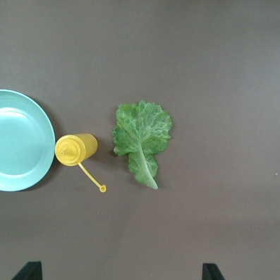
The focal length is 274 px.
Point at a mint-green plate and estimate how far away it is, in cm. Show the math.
Location: (5, 140)
Edge pixels: (5, 89), (5, 190)
Size in the image = 190 − 89 = 101 px
True size ≈ 19.8 cm
Distance = focal length × true size / size in the image = 274 × 19.8 / 101 = 53.7 cm
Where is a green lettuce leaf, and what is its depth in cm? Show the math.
Location: (142, 137)
Edge pixels: (130, 172), (149, 102)
Size in the image = √((149 − 130)² + (172 − 102)²) = 73 px
True size ≈ 14.0 cm
Distance = focal length × true size / size in the image = 274 × 14.0 / 73 = 52.5 cm
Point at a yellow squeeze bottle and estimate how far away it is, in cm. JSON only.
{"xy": [77, 149], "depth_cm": 40.3}
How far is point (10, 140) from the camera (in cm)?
54.9
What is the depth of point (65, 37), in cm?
51.9
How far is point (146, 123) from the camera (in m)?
0.529
